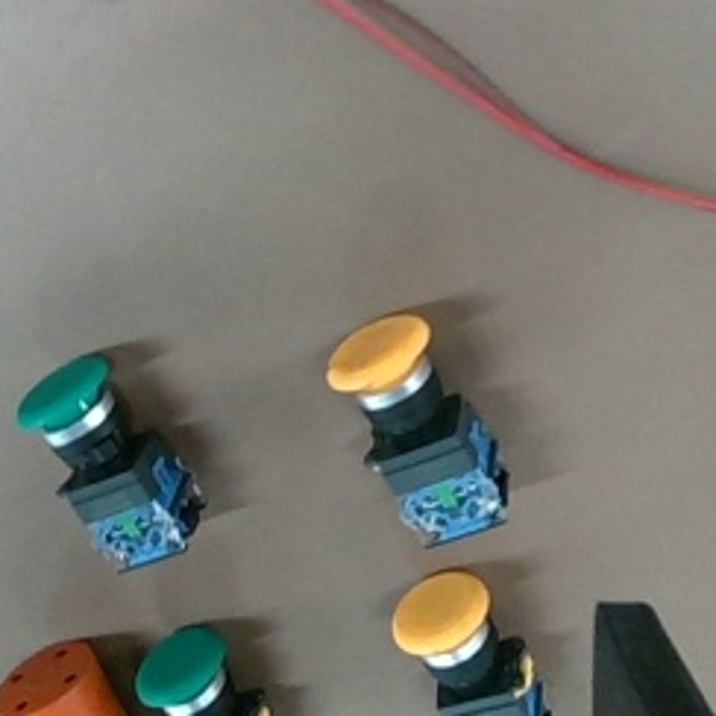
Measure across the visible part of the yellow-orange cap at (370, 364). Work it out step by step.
True size: about 3.6 cm
Endpoints: (344, 391), (419, 317)
Apparent size = sqrt((419 - 344)^2 + (391 - 317)^2) = 105 px
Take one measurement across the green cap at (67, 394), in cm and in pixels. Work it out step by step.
True size: about 3.8 cm
Endpoints: (24, 427), (109, 364)
Apparent size = sqrt((109 - 24)^2 + (427 - 364)^2) = 106 px
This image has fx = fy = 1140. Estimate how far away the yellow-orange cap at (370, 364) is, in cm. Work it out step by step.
Depth = focal length * true size / apparent size = 1140 * 3.6 / 105 = 39.1 cm
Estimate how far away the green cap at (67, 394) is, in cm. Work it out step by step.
Depth = focal length * true size / apparent size = 1140 * 3.8 / 106 = 40.9 cm
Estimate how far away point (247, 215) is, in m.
0.405
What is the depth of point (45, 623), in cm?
49.2
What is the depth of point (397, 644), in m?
0.460
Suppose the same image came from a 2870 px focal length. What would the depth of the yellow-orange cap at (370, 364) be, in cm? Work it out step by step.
Depth = focal length * true size / apparent size = 2870 * 3.6 / 105 = 98.4 cm
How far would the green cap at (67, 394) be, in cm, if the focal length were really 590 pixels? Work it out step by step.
Depth = focal length * true size / apparent size = 590 * 3.8 / 106 = 21.2 cm
